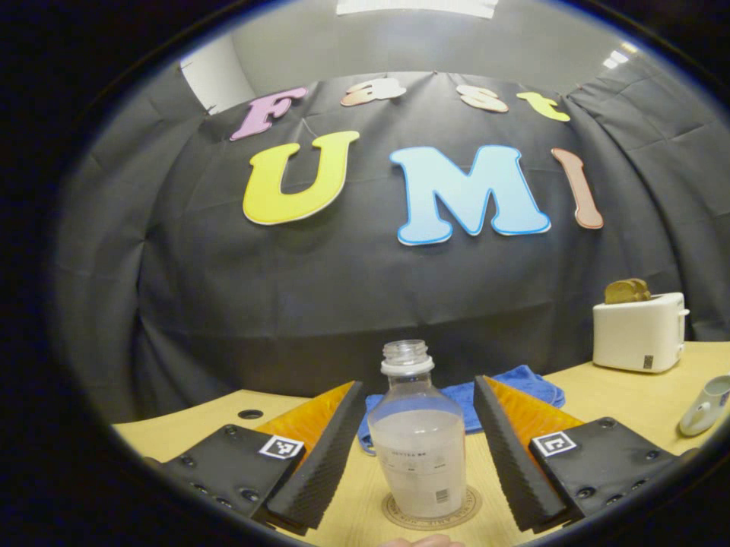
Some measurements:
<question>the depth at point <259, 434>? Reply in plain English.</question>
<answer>Point <259, 434> is at a depth of 74 mm.</answer>
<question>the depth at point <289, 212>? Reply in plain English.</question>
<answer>Point <289, 212> is at a depth of 579 mm.</answer>
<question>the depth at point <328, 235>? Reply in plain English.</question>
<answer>Point <328, 235> is at a depth of 546 mm.</answer>
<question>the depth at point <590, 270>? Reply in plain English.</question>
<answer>Point <590, 270> is at a depth of 428 mm.</answer>
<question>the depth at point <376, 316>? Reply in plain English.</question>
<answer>Point <376, 316> is at a depth of 494 mm.</answer>
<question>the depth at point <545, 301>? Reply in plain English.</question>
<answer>Point <545, 301> is at a depth of 434 mm.</answer>
